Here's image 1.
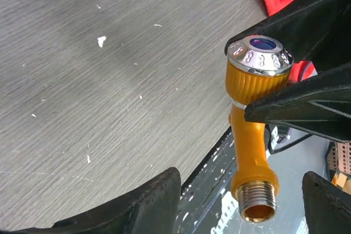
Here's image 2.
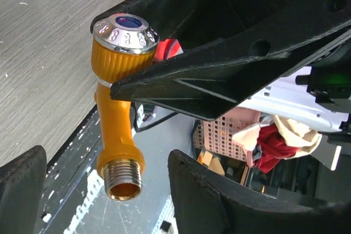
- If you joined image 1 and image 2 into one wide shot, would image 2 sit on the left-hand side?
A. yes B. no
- B
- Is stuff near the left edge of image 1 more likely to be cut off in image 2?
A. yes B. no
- A
